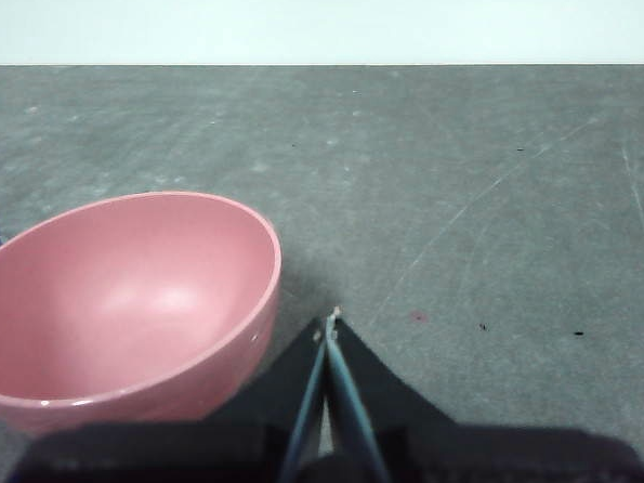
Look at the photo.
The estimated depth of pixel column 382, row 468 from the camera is 71 millimeters.
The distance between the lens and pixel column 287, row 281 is 329 millimeters.
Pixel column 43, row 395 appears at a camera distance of 238 millimeters.
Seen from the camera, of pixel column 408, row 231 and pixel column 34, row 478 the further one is pixel column 408, row 231.
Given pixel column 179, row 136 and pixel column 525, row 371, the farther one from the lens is pixel column 179, row 136.
